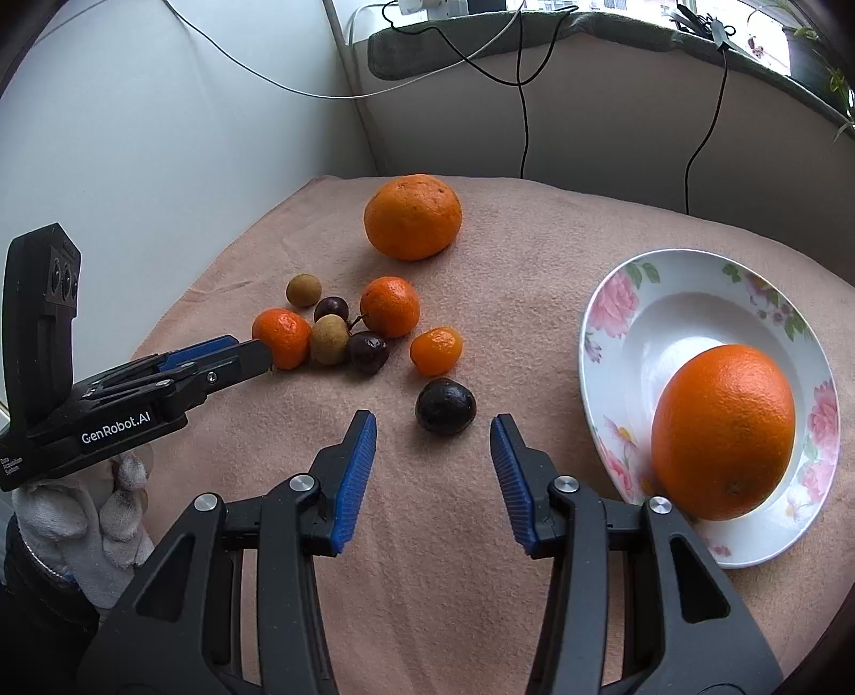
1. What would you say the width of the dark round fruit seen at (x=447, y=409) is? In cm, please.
My estimate is 2.6 cm.
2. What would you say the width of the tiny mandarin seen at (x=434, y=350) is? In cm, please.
My estimate is 2.8 cm.
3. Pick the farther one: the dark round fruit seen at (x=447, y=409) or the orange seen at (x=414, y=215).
The orange, I'd say.
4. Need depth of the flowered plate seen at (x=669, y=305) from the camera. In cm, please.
That's 15.2 cm.
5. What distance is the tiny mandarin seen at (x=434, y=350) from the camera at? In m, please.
It's roughly 0.165 m from the lens.
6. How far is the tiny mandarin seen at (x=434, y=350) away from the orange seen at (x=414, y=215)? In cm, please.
Roughly 9.9 cm in a straight line.
